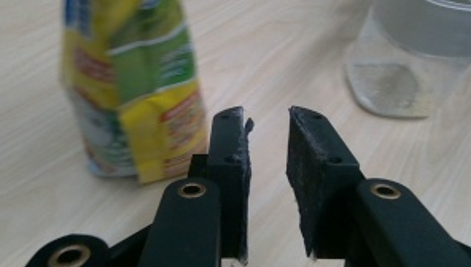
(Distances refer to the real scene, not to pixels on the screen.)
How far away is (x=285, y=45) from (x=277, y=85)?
0.190 feet

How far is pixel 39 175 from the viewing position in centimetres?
21.7

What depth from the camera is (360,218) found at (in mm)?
69

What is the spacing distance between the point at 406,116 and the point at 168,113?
0.212 meters

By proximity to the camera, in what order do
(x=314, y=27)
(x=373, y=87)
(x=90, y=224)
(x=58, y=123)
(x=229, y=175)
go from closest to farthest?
(x=229, y=175)
(x=90, y=224)
(x=58, y=123)
(x=373, y=87)
(x=314, y=27)

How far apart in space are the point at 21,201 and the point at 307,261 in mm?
171

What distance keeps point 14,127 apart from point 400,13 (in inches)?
10.63

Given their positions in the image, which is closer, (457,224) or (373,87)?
(457,224)

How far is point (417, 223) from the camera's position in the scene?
61 millimetres

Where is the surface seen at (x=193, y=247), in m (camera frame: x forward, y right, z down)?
(0.057, -0.007, 0.018)

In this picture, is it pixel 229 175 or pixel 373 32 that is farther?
pixel 373 32

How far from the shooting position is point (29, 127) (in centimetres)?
23.9

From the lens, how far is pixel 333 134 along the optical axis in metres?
0.089

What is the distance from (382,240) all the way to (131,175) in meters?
0.188

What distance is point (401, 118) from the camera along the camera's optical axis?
282 mm

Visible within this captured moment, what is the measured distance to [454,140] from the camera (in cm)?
27.2

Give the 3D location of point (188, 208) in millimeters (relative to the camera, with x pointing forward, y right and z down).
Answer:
(66, -9, 14)

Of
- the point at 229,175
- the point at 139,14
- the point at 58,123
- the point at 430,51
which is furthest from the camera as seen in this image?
the point at 58,123

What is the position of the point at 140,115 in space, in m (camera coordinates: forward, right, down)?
(0.151, -0.041, -0.008)

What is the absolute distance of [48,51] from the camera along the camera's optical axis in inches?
11.36

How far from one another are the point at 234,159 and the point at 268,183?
156mm

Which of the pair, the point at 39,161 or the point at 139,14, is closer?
the point at 139,14

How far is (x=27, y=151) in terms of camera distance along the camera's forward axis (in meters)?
0.227
